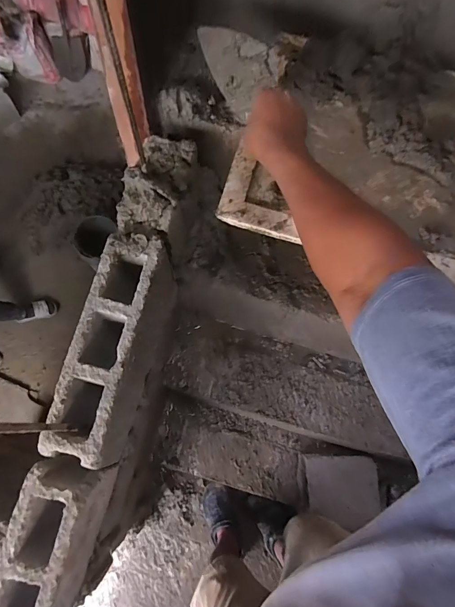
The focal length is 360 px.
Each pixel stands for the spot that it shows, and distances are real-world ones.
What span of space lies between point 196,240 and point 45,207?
2.160 meters

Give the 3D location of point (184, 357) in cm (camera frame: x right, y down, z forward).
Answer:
(-12.5, 15.9, 101.7)

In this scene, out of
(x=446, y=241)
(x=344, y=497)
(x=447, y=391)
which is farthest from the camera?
(x=344, y=497)

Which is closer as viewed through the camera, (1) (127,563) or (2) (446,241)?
(2) (446,241)

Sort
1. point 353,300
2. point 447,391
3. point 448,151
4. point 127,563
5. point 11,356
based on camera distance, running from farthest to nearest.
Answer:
point 11,356, point 127,563, point 448,151, point 353,300, point 447,391

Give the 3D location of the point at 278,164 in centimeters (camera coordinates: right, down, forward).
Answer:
(5.9, -16.2, 45.6)

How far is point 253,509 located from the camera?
1.188 metres

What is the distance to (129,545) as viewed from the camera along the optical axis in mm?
1740

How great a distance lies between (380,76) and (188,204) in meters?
0.441

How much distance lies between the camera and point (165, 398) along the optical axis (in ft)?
3.743

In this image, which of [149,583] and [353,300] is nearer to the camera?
[353,300]

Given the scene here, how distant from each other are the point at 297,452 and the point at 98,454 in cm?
77.5

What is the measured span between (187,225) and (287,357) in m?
0.448

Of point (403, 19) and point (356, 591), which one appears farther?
point (403, 19)

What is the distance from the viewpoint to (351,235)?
1.220 ft

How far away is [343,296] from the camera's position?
36.2 centimetres

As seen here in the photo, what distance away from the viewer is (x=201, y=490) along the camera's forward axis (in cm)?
123.0

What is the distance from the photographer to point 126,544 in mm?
1742

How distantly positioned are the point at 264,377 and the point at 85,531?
1.890 ft

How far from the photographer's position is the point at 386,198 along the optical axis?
662 millimetres

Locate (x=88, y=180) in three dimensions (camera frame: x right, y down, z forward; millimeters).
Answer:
(-957, -826, 2538)

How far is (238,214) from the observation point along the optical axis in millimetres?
624

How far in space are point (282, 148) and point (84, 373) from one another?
42.6cm
